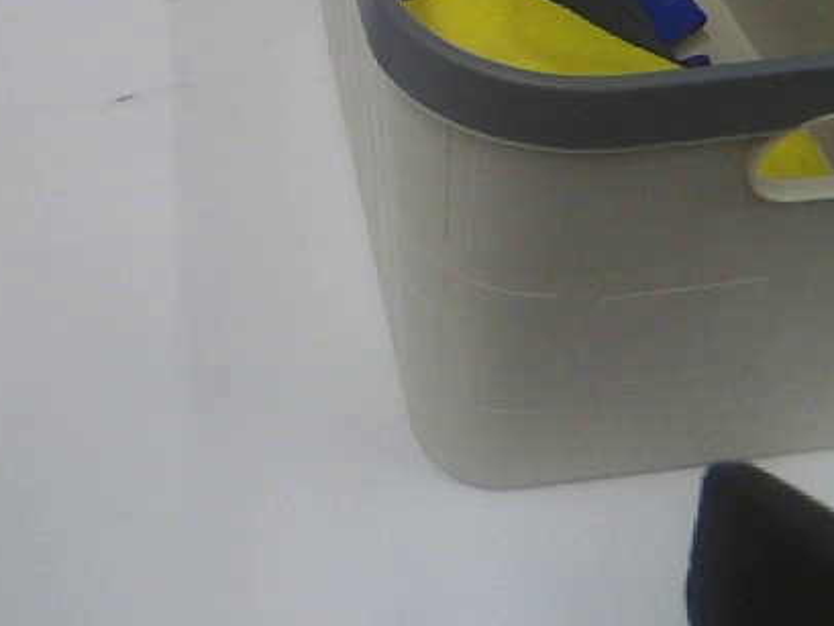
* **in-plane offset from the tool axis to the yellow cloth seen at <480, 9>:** 9.1 cm right / 2.2 cm up.
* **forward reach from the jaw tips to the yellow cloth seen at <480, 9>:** 37.4 cm.
